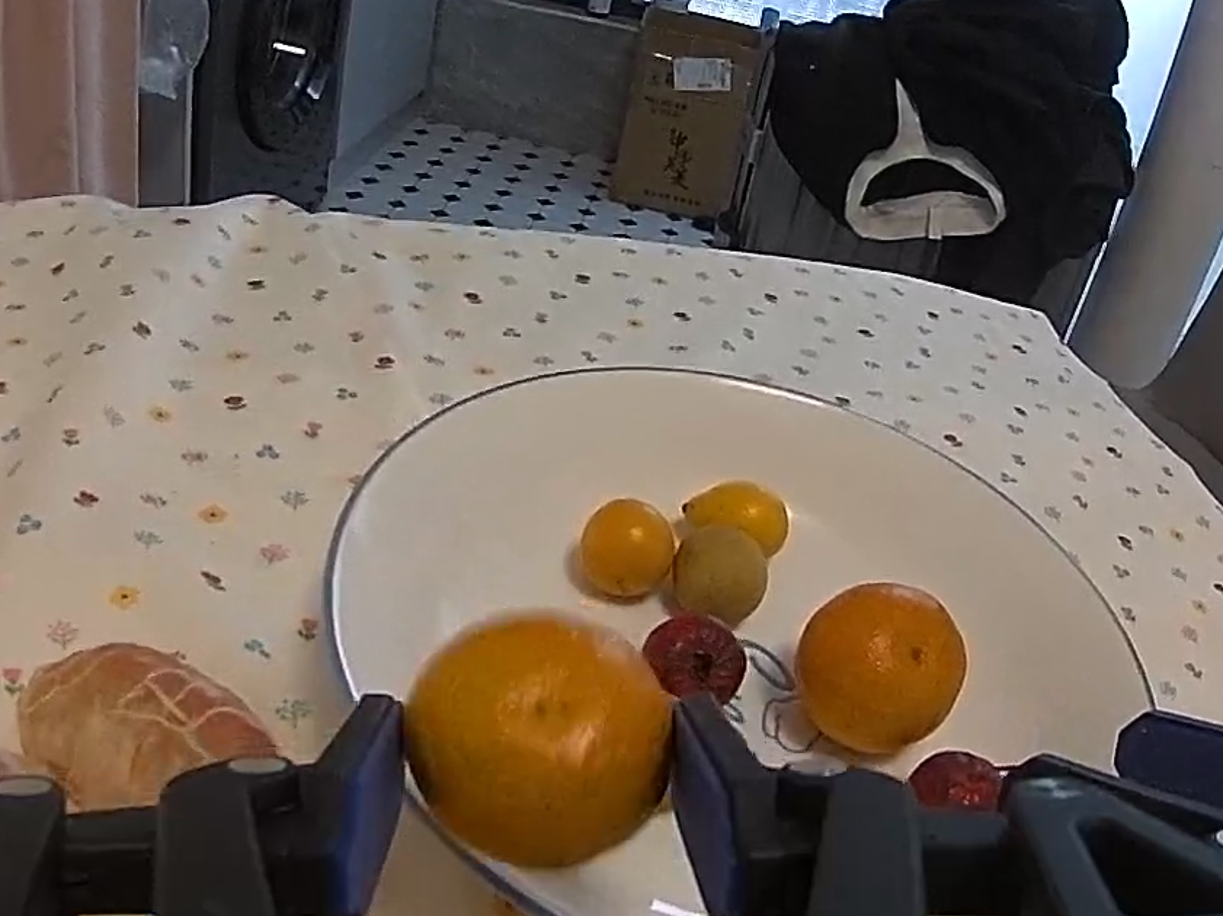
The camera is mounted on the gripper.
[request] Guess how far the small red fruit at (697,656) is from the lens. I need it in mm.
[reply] 250mm
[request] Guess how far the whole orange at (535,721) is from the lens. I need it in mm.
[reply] 137mm
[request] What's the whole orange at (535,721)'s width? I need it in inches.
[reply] 1.4in
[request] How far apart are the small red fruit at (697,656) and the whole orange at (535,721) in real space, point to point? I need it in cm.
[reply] 12.0cm
